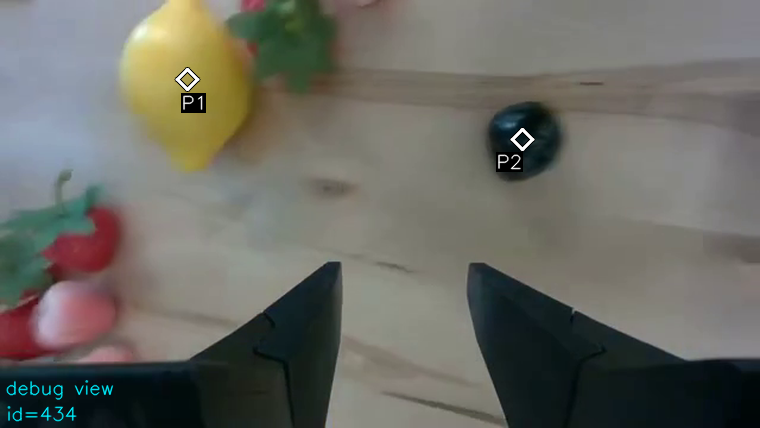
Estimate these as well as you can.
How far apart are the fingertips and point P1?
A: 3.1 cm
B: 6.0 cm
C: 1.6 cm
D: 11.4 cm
D

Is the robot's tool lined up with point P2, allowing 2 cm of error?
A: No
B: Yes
A

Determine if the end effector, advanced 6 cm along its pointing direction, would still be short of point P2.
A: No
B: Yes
A

